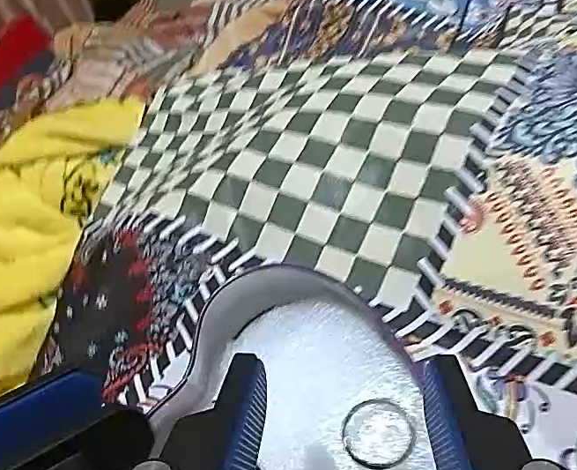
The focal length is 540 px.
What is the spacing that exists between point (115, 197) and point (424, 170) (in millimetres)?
206

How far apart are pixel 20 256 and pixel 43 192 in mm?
60

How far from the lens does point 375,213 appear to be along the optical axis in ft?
0.72

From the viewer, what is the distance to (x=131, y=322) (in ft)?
0.79

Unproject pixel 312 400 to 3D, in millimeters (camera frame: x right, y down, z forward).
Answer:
(7, 52, 164)

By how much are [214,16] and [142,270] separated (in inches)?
29.72

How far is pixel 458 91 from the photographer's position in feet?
0.75

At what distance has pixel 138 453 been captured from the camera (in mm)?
115

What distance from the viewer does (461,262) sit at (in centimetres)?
19.2

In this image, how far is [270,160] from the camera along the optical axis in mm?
246

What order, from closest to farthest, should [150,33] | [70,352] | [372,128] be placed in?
[372,128], [70,352], [150,33]

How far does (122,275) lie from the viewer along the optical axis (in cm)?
25.4

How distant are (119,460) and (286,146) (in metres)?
0.17

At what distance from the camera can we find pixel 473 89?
0.744 ft

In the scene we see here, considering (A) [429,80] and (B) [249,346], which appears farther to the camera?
(A) [429,80]

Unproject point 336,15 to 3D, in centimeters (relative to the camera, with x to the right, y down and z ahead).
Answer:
(3.9, -18.8, 44.0)

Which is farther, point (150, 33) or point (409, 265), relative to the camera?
point (150, 33)
